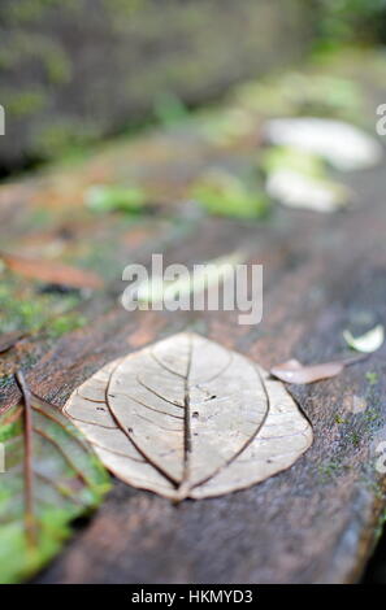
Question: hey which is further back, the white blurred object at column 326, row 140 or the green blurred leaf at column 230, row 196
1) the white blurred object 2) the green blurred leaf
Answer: 1) the white blurred object

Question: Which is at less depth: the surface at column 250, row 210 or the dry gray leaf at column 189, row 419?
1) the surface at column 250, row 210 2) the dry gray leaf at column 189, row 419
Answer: 2) the dry gray leaf at column 189, row 419

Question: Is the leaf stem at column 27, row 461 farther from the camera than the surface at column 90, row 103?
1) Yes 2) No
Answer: 2) No

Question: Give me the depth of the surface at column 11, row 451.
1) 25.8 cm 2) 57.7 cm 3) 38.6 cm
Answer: 1) 25.8 cm

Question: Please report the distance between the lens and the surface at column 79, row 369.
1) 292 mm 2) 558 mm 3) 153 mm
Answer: 1) 292 mm

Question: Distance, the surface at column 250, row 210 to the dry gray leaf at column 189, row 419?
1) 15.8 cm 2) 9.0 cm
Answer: 1) 15.8 cm

